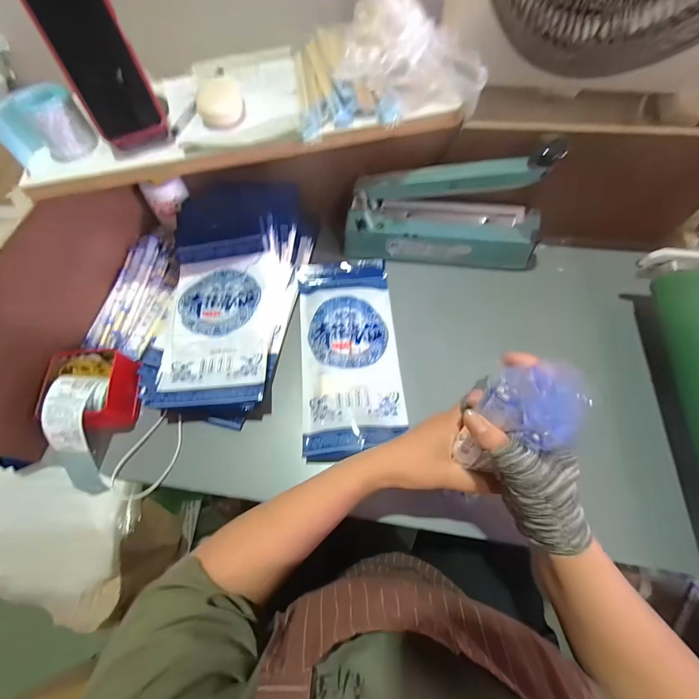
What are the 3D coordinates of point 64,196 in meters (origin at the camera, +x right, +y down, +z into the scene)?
(-0.378, -0.201, 0.434)

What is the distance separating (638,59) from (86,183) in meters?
0.728

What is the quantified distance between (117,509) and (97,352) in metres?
0.347

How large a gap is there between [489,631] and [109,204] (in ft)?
2.295

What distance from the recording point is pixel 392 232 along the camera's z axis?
1.751 feet

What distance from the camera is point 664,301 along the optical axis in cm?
44.3

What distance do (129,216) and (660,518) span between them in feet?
2.911

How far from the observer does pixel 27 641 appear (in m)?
0.974

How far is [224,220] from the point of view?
549mm

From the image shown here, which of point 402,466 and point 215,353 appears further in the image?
point 215,353

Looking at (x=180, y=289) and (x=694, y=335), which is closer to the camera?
(x=694, y=335)

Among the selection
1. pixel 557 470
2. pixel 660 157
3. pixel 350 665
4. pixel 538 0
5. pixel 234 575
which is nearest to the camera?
pixel 350 665

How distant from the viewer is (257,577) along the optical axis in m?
0.278

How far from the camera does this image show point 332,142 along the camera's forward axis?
41.5 centimetres

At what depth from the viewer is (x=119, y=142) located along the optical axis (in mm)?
412

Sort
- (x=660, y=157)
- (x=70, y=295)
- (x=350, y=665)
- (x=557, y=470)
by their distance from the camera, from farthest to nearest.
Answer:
(x=660, y=157) → (x=70, y=295) → (x=557, y=470) → (x=350, y=665)

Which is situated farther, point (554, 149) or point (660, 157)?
point (660, 157)

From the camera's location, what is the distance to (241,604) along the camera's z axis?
26.3 cm

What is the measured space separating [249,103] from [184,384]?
391mm

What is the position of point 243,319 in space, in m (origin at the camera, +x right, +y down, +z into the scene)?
(-0.162, -0.044, 0.492)

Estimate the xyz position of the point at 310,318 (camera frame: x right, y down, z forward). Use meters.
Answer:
(-0.063, -0.047, 0.509)

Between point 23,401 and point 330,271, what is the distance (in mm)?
508

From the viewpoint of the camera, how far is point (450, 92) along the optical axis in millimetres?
433
